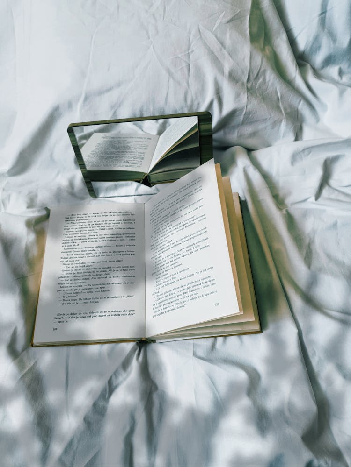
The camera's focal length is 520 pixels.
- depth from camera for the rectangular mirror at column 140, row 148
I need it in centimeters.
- about 72.4 centimeters
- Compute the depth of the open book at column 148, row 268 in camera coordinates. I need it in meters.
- about 0.650 meters
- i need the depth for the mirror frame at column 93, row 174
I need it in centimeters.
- about 73.6 centimeters
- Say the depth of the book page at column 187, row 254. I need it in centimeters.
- about 61.5 centimeters
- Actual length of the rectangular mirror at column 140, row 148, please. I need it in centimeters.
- about 18.4 centimeters
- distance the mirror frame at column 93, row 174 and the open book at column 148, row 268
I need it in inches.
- about 6.8 inches
